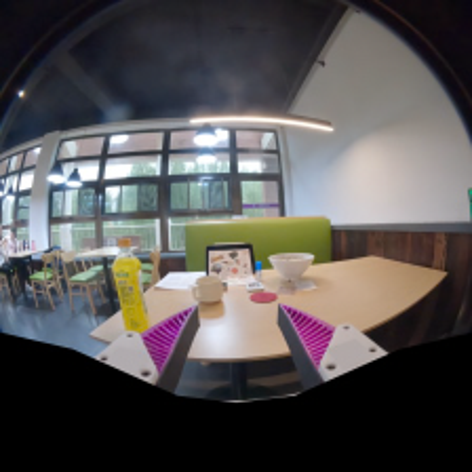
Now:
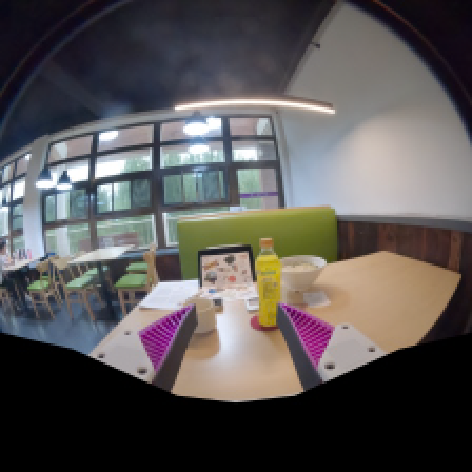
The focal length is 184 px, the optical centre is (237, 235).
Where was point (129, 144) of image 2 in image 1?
[139, 149]
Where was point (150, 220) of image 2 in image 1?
[154, 224]
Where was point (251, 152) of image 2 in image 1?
[255, 165]
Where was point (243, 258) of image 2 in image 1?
[245, 254]
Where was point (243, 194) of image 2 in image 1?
[245, 205]
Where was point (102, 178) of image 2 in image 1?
[110, 179]
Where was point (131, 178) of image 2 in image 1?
[139, 182]
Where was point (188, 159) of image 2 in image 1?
[193, 168]
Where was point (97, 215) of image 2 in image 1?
[104, 215]
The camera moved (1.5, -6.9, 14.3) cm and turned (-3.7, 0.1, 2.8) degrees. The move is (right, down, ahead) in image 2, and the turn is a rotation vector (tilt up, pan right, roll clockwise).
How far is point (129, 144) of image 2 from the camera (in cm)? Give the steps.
Match in image 1: (139, 149)
Lens distortion: too large to triangulate
Depth by eye ≈ 271.1 cm
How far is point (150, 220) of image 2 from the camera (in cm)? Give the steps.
Match in image 1: (154, 224)
Lens distortion: too large to triangulate
Depth by eye ≈ 303.3 cm
